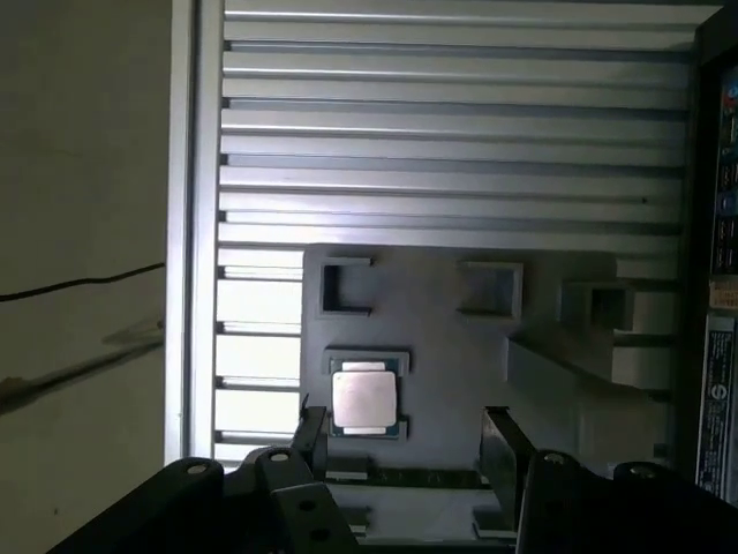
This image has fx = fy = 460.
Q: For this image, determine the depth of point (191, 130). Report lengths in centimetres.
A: Approximately 32.1 centimetres
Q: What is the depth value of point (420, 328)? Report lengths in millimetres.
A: Approximately 316 millimetres
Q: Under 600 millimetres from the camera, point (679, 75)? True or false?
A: True
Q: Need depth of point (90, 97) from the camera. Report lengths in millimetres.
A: Approximately 1122 millimetres
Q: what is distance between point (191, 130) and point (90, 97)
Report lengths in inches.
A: Approximately 41.1 inches
